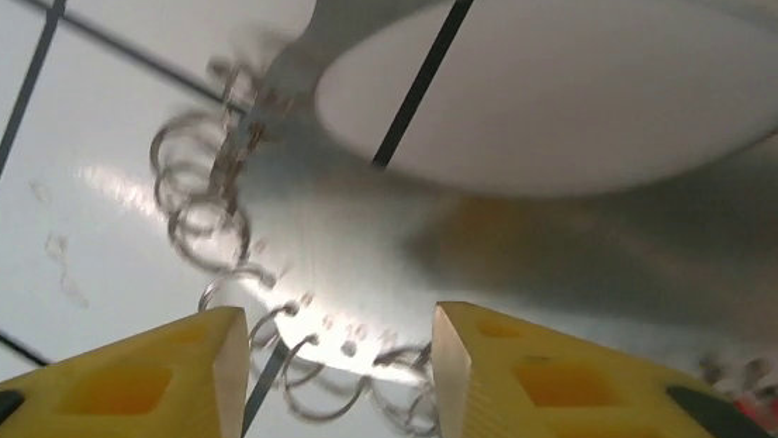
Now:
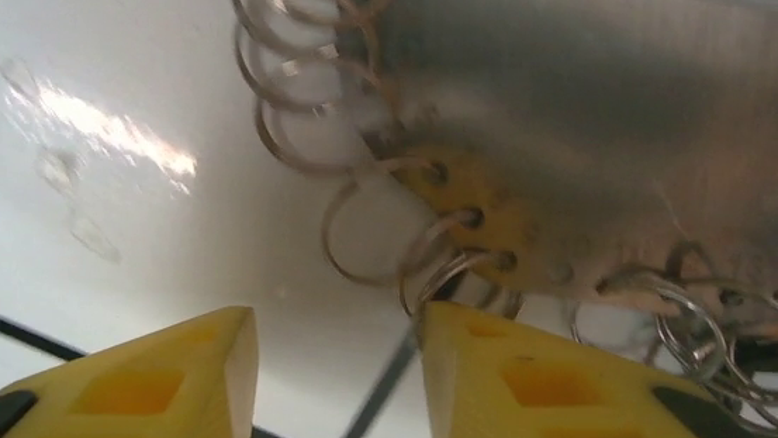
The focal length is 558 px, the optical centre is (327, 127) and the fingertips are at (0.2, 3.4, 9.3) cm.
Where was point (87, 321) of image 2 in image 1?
[67, 347]
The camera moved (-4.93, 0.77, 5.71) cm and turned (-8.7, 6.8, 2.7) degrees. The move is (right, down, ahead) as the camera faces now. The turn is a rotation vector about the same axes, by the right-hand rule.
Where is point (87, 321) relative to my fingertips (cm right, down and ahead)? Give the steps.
Same point in image 1: (67, 347)
Lens distortion: small
With the camera's turn undone = (67, 347) rotated by (8.7, -6.8, -2.7) degrees = (6, 278)
Parallax in x = 6 - 87 = -81 px
Pixels from centre = 6 - 327 = -321 px
Depth = (focal length × move right - pixels from centre × move ahead) / parallax = (558 × (-4.93) - (-321) × 5.71) / (-81) = (-2750.94 - (-1832.91)) / (-81) = -918.03 / (-81) = 11.3 cm
Right of the camera = (x - centre x) × depth / focal length = (87 - 327) × 11.3 / 558 = -4.9 cm
Down from the camera = (y - centre y) × depth / focal length = (321 - 127) × 11.3 / 558 = 3.9 cm
From the fingertips = (right, down, depth) - fingertips = (-4.9, 3.9, 11.3) - (0.2, 3.4, 9.3) = (-5.1, 0.5, 2.0) cm
Would the fingertips close on that exact spot? no
